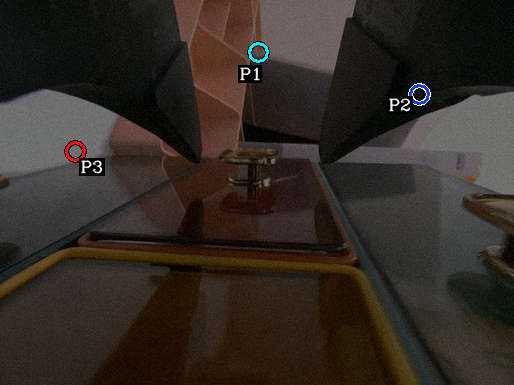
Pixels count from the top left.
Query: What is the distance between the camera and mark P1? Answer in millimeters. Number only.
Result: 396
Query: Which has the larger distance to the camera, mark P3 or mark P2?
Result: mark P3
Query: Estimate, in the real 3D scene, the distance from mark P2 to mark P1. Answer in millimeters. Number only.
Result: 366
